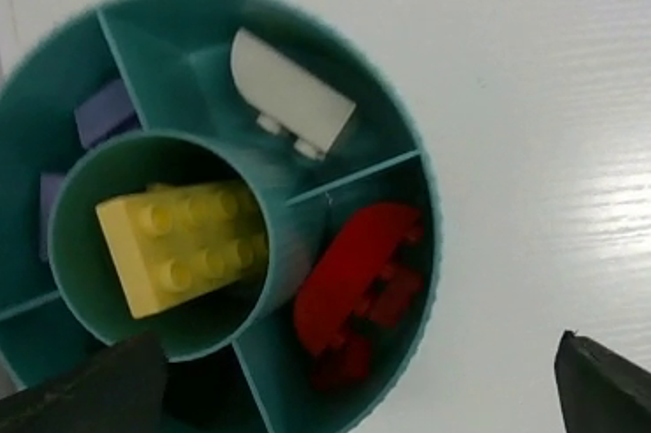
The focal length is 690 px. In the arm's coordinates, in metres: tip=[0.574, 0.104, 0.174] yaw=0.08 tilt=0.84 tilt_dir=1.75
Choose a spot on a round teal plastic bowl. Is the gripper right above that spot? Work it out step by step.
Round teal plastic bowl: at (254, 377)
Where the gripper would land: (398, 308)
Error right in the image: about -0.042 m
Error up in the image: about -0.018 m
Image right, in the arm's axes = (cos(yaw), sin(yaw)) = (cos(0.08), sin(0.08)) = (0.997, 0.080)
Image up, in the arm's axes = (-sin(yaw), cos(yaw)) = (-0.080, 0.997)
Move = error right * image right + error up * image up = -0.042 * (0.997, 0.080) + (-0.018) * (-0.080, 0.997) = (-0.040, -0.021) m
Target = tip + move = (0.574, 0.104) + (-0.040, -0.021) = (0.534, 0.083) m
Distance to move = sqrt((-0.040)^2 + (-0.021)^2) = 0.045 m
Lined up (within 0.02 m)? 0.045 >= 0.02, so no
